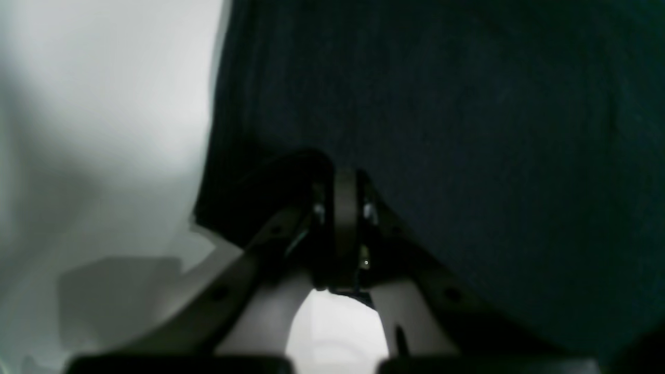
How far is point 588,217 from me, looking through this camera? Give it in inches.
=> I'd say 6.9 inches.
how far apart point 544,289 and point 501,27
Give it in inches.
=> About 6.4 inches, straight-line.
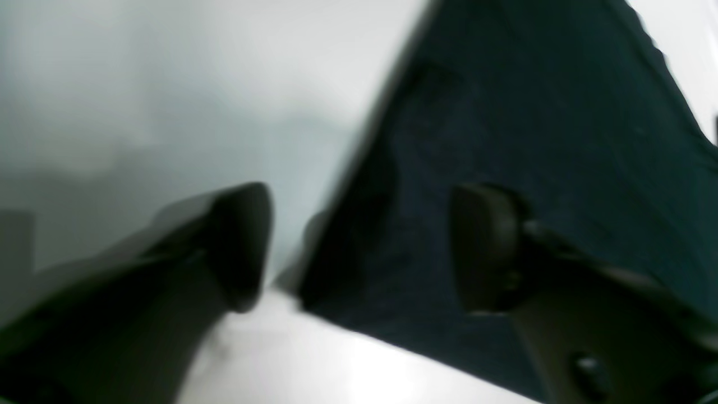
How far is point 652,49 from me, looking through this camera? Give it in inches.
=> I'd say 9.8 inches.
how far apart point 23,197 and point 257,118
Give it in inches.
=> About 2.9 inches, straight-line.
